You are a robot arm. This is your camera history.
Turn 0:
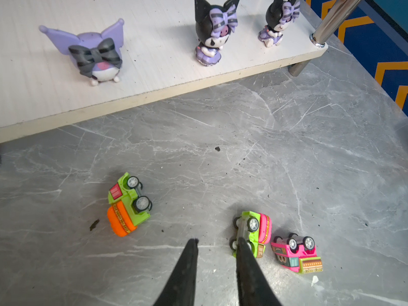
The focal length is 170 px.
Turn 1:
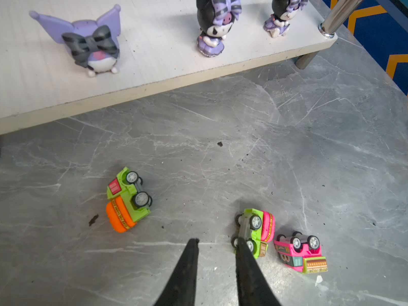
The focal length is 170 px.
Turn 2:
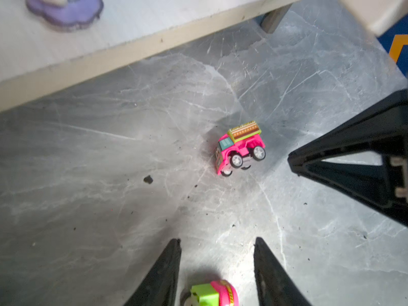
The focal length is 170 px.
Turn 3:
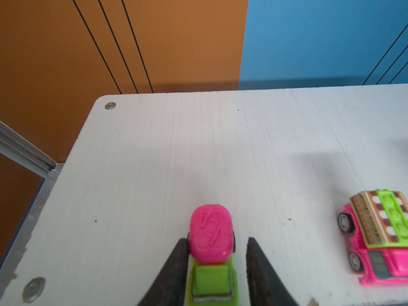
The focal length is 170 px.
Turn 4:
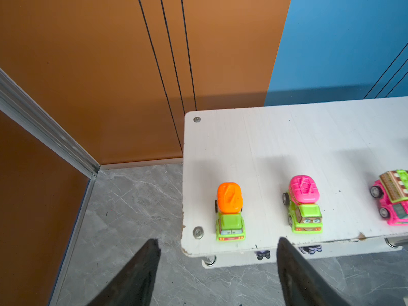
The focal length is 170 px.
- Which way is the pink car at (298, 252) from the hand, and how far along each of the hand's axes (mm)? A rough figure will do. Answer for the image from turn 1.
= right: 88; down: 84; forward: 55
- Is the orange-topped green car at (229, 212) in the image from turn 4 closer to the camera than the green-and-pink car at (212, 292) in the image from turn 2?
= no
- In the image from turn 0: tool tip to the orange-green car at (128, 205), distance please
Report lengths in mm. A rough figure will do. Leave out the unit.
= 109
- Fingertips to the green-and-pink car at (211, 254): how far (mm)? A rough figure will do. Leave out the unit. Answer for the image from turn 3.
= 9
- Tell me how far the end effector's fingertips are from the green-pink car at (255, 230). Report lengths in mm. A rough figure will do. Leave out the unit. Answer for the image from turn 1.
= 98
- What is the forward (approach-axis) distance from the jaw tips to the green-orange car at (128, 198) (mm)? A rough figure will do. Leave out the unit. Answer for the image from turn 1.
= 64
